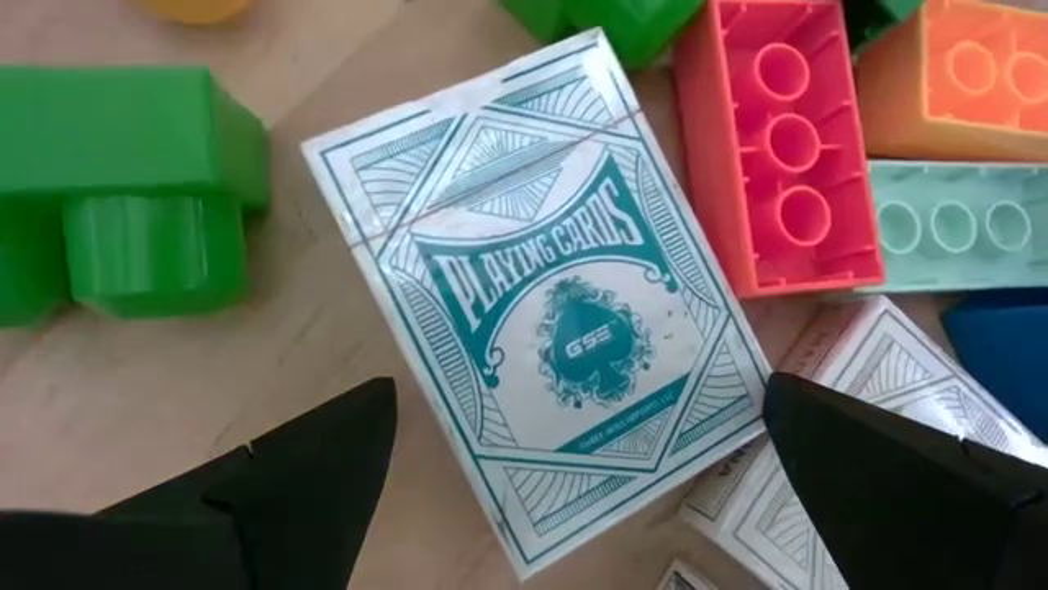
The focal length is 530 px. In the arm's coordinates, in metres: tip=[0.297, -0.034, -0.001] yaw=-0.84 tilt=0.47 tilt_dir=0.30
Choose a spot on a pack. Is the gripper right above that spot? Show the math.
Pack: pixel (549, 295)
Going straight down, the gripper lands at: (577, 392)
Error right in the picture ≈ -0.007 m
Error up in the picture ≈ 0.019 m
Picture right, in the arm's axes = (cos(yaw), sin(yaw)) = (cos(-0.84), sin(-0.84)) = (0.667, -0.745)
Picture up, in the arm's axes = (-sin(yaw), cos(yaw)) = (0.745, 0.667)
Move = error right × picture right + error up × picture up = -0.007 × (0.667, -0.745) + 0.019 × (0.745, 0.667) = (0.009, 0.018) m
New position = tip + move = (0.297, -0.034) + (0.009, 0.018) = (0.306, -0.016) m
Distance to move = √(0.009² + 0.018²) = 0.02012 m
Lined up (within 0.02 m)? 0.02012 ≥ 0.02, so no
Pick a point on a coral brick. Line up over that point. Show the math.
Coral brick: pixel (770, 148)
Going straight down, the gripper lands at: (577, 392)
Error right in the picture ≈ 0.042 m
Error up in the picture ≈ 0.051 m
Picture right, in the arm's axes = (cos(yaw), sin(yaw)) = (cos(-0.84), sin(-0.84)) = (0.667, -0.745)
Picture up, in the arm's axes = (-sin(yaw), cos(yaw)) = (0.745, 0.667)
Move = error right × picture right + error up × picture up = 0.042 × (0.667, -0.745) + 0.051 × (0.745, 0.667) = (0.066, 0.003) m
New position = tip + move = (0.297, -0.034) + (0.066, 0.003) = (0.363, -0.031) m
Distance to move = √(0.066² + 0.003²) = 0.066 m
Lined up already (within 0.02 m)? 0.066 ≥ 0.02, so no
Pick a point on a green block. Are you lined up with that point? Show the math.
Green block: pixel (125, 187)
Going straight down, the gripper lands at: (577, 392)
Error right in the picture ≈ -0.081 m
Error up in the picture ≈ 0.036 m
Picture right, in the arm's axes = (cos(yaw), sin(yaw)) = (cos(-0.84), sin(-0.84)) = (0.667, -0.745)
Picture up, in the arm's axes = (-sin(yaw), cos(yaw)) = (0.745, 0.667)
Move = error right × picture right + error up × picture up = -0.081 × (0.667, -0.745) + 0.036 × (0.745, 0.667) = (-0.027, 0.084) m
New position = tip + move = (0.297, -0.034) + (-0.027, 0.084) = (0.270, 0.050) m
Distance to move = √((-0.027)² + 0.084²) = 0.088 m
Lined up (within 0.02 m)? 0.088 ≥ 0.02, so no
